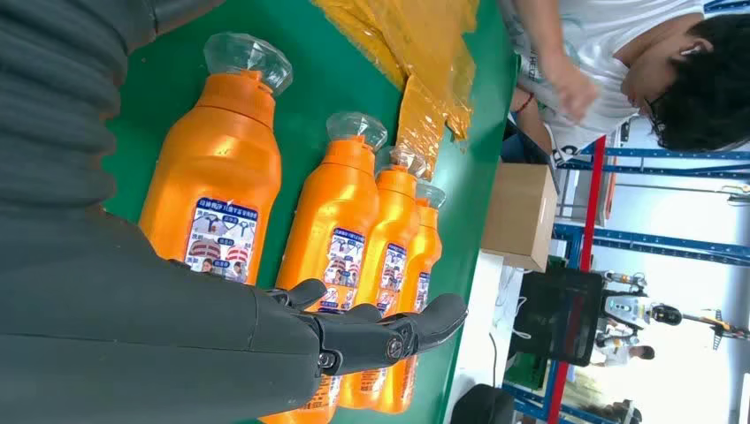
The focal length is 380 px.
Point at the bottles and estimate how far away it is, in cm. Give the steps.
Position in the image: (217, 190)
Opposite edges: (165, 137), (281, 168)
Apparent size = √((281 − 165)² + (168 − 137)²) = 120 px
Actual size ≈ 7.3 cm
Distance from the camera = focal length × actual size / apparent size = 380 × 7.3 / 120 = 23.1 cm
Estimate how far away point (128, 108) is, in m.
0.244
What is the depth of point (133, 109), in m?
0.247
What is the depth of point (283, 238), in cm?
36.5
